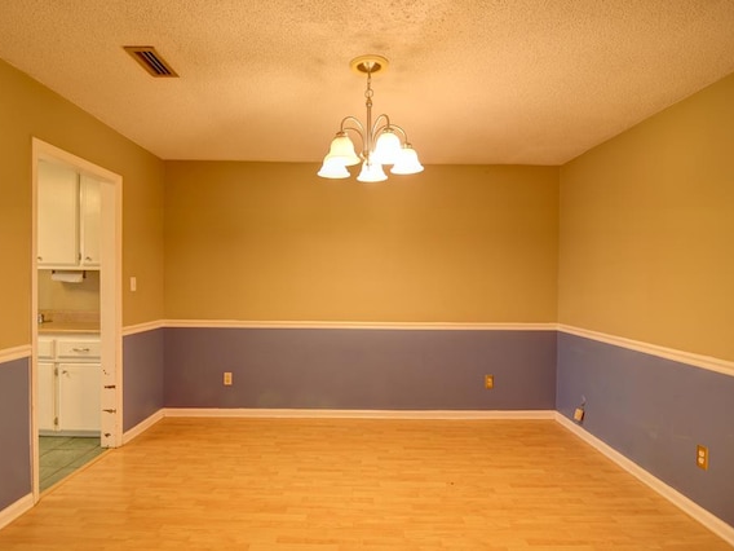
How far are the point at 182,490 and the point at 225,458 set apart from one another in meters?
0.50

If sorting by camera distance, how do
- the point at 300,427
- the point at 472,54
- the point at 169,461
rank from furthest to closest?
the point at 300,427 > the point at 169,461 > the point at 472,54

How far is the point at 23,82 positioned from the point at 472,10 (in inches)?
96.8

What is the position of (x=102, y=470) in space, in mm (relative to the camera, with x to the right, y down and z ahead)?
(-1874, 1380, 2984)

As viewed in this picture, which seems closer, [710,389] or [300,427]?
[710,389]

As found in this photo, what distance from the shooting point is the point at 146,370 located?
3.83 meters

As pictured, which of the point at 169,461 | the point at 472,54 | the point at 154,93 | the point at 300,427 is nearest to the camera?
the point at 472,54

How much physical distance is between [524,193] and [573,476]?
8.39 ft

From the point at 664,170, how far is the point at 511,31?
162 cm

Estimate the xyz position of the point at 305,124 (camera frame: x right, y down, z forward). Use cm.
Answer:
(-46, -112, 315)

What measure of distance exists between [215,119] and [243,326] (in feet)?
6.44

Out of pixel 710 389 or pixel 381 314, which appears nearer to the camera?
pixel 710 389

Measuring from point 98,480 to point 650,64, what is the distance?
4.17 m

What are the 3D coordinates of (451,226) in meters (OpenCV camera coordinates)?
(0.84, -0.48, 4.21)

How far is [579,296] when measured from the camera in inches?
151

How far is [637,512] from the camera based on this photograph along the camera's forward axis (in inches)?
99.4

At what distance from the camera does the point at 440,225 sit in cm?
421

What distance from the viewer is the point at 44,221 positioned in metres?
3.64

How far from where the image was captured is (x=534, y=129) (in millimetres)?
3241

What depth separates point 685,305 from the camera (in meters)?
2.63

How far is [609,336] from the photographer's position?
3.37 metres

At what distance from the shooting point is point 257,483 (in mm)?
2806
